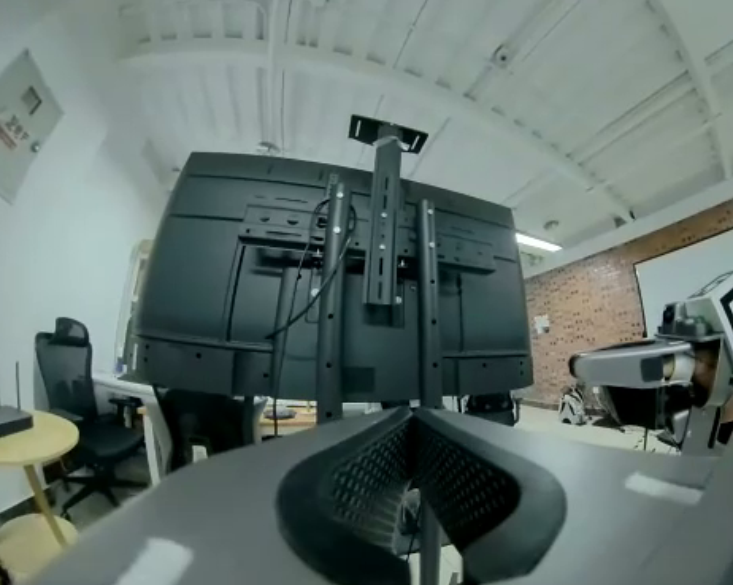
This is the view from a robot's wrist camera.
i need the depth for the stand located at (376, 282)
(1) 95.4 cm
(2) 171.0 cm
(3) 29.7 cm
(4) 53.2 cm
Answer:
(4)
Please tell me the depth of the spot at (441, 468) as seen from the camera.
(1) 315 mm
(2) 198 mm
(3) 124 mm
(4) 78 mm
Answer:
(4)
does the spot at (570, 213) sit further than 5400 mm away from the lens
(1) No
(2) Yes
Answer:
(1)
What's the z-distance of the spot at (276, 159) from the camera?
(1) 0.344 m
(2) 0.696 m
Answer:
(2)
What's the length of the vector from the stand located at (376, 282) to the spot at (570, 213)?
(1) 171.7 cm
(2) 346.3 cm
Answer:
(2)
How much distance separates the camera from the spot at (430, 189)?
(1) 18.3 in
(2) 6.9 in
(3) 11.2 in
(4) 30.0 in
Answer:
(4)
